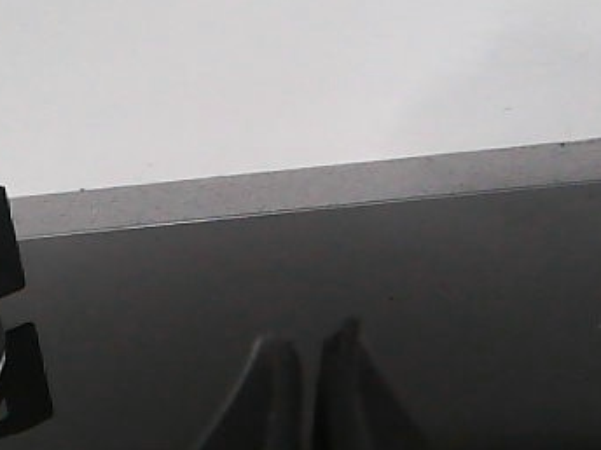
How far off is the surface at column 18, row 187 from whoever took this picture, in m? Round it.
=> I'd estimate 0.58m.
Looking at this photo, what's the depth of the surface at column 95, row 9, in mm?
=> Around 530mm.
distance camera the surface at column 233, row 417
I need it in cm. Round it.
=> Roughly 9cm from the viewpoint.
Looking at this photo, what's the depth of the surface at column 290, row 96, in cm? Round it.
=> The depth is 55cm.
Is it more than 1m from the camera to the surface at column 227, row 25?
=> No.
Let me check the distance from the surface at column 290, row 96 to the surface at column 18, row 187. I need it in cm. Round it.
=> Looks like 19cm.
